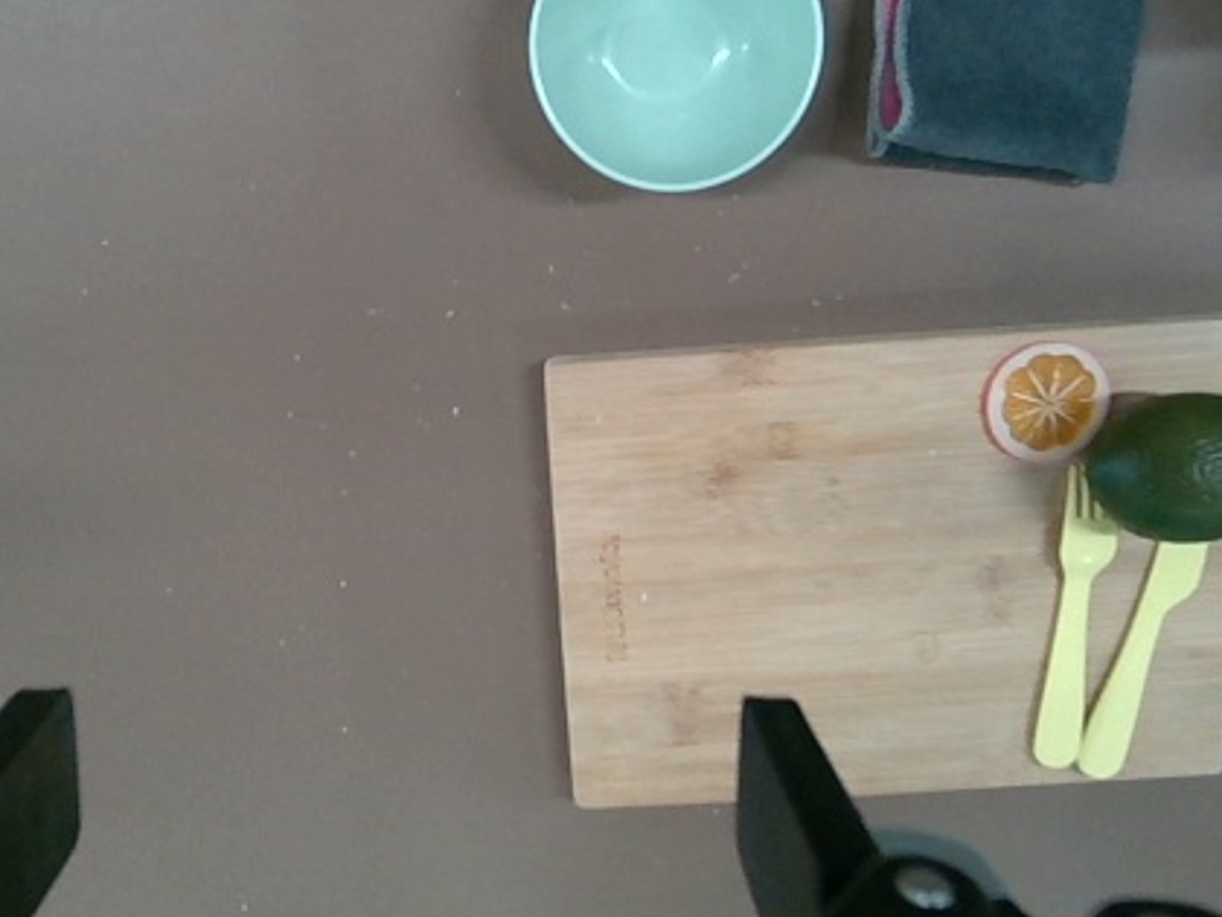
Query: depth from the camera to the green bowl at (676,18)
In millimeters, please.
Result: 492mm.
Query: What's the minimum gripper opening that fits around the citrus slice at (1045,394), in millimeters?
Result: 56mm.
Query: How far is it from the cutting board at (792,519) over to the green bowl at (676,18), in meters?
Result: 0.241m.
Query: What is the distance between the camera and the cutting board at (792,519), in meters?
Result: 0.539m.
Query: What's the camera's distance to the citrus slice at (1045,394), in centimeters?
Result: 51.7cm.
